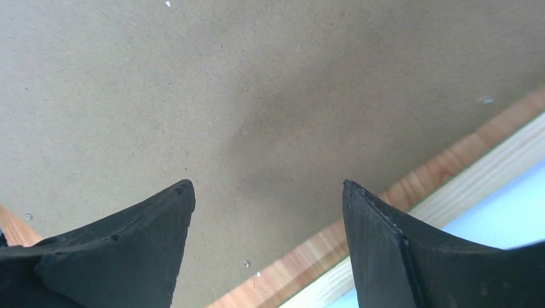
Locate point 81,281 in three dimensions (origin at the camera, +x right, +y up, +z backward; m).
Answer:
(-0.042, -0.028, -0.065)

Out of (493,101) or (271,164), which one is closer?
(493,101)

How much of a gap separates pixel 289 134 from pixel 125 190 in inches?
5.74

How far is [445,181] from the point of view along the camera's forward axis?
15.9cm

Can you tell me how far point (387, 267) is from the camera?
0.279 ft

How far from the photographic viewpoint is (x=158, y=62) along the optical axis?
0.221 meters

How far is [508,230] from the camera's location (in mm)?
150

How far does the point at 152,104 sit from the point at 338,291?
18.5cm

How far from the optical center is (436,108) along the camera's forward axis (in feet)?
0.520

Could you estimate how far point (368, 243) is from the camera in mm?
102

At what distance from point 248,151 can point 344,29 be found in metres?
0.098

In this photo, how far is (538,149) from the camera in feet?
0.462

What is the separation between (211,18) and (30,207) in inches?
9.87

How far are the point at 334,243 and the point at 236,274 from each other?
7.7cm

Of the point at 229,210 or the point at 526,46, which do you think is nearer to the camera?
the point at 526,46

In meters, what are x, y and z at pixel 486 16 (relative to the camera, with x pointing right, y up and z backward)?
(0.110, 0.071, -0.148)

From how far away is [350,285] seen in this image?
0.175 meters

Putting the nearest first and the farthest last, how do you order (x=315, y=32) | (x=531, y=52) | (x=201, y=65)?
(x=531, y=52) < (x=315, y=32) < (x=201, y=65)

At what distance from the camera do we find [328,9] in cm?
17.8

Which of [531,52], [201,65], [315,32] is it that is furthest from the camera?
[201,65]

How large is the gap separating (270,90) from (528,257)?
0.168m

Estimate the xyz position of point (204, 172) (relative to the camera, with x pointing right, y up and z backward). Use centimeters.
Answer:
(-5.0, -1.3, -21.6)

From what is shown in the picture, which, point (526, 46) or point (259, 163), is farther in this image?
point (259, 163)
